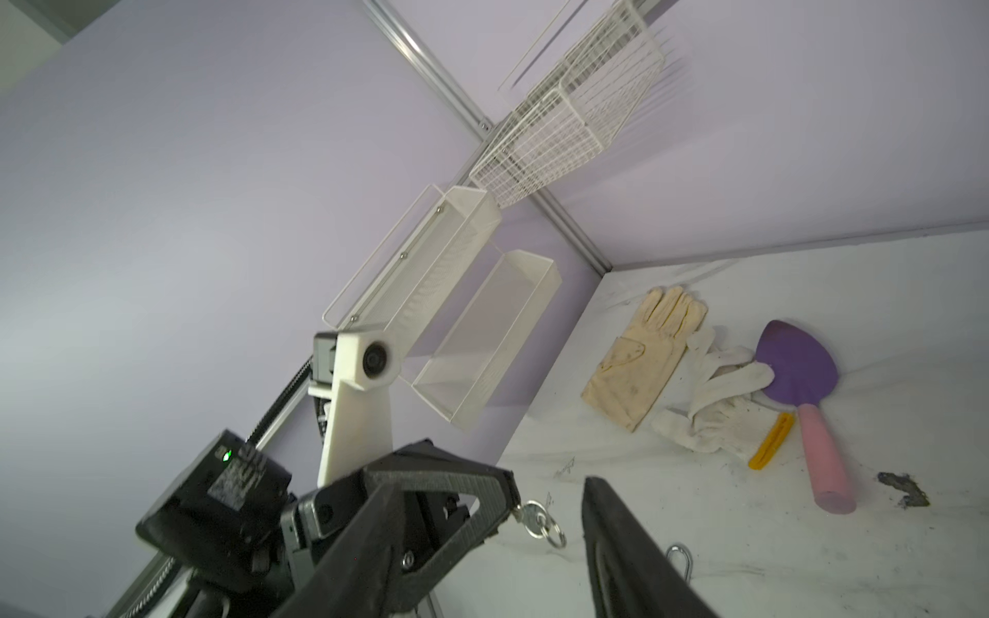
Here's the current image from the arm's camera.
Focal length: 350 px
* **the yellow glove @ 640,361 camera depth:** 58 cm
